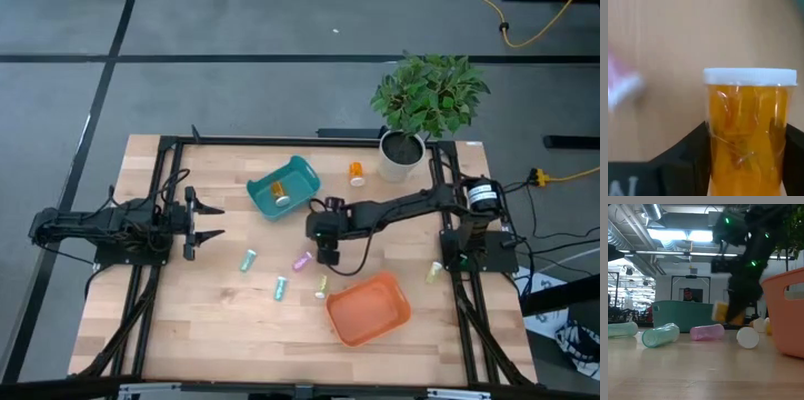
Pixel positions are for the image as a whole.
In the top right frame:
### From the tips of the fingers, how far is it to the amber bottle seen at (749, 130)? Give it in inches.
About 1.3 inches

